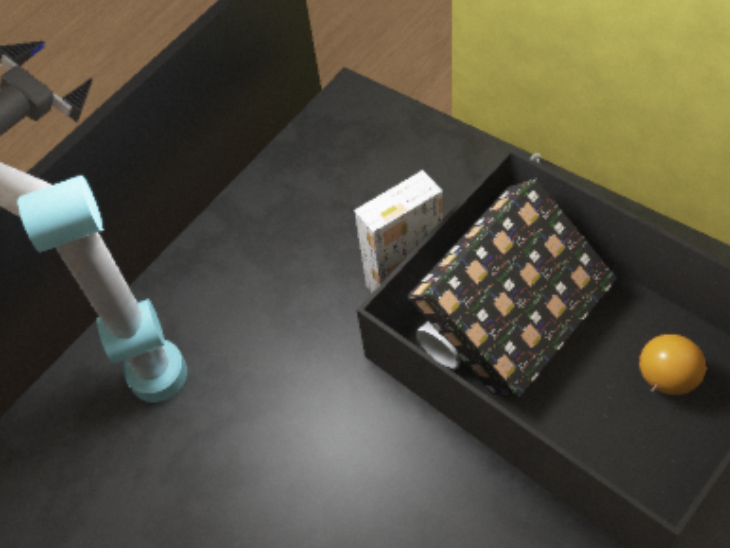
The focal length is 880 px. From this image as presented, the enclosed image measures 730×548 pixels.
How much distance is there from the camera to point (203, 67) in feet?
4.03

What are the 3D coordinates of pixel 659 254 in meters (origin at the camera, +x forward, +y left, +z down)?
(1.080, -0.347, -0.024)

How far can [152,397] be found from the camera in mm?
1100

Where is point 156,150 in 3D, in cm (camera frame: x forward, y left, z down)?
(123.2, 29.7, -17.6)

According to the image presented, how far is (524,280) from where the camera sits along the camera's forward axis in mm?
1050

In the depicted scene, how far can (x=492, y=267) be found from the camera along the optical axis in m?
1.03

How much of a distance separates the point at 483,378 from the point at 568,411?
10.5cm

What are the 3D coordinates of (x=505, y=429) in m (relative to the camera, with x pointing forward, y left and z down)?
(0.974, -0.151, 0.168)

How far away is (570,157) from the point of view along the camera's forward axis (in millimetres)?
1761

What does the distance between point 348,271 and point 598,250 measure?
1.061ft

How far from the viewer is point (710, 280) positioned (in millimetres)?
1053

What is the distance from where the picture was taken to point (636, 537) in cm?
94.0

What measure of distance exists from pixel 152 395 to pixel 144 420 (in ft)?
0.12

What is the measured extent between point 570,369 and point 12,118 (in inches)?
32.81

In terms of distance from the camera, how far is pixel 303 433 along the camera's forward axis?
1.08 metres

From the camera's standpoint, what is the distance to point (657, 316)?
1.12 meters

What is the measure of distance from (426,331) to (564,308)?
0.17 m
